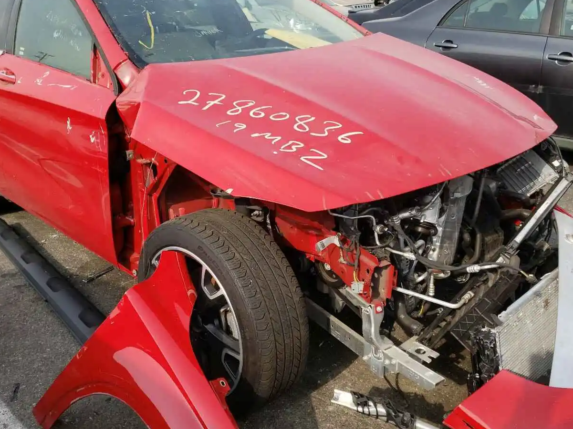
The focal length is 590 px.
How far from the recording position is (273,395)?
2199 millimetres

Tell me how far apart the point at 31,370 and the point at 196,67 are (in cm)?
159

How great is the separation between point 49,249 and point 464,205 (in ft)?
9.14

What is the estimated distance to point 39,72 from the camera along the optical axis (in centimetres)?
296

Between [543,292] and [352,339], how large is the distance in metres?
0.72

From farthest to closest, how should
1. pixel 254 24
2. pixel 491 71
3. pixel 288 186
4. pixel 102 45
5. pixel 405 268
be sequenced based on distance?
pixel 491 71 → pixel 254 24 → pixel 102 45 → pixel 405 268 → pixel 288 186

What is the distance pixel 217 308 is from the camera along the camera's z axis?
2.34 meters

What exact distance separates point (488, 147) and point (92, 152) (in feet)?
5.49

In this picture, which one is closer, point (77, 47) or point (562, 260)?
point (562, 260)

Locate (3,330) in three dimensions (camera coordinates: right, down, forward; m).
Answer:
(-1.46, 0.60, 3.01)

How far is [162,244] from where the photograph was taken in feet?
7.57

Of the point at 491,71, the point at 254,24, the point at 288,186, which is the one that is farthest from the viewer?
the point at 491,71

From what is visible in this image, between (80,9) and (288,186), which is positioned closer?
(288,186)

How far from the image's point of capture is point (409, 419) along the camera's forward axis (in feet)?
6.29

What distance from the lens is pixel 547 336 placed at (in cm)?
210

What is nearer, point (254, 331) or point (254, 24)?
point (254, 331)

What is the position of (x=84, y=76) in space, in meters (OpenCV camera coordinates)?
(-0.94, -0.64, 2.70)

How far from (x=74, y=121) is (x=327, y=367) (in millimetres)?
1617

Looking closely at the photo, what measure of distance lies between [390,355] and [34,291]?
7.47 feet

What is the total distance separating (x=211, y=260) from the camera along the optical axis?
2.10m

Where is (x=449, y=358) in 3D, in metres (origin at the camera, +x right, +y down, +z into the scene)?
(0.75, 0.66, 2.74)

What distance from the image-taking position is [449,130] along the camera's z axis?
7.33 ft

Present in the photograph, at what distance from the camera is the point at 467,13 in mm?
5562
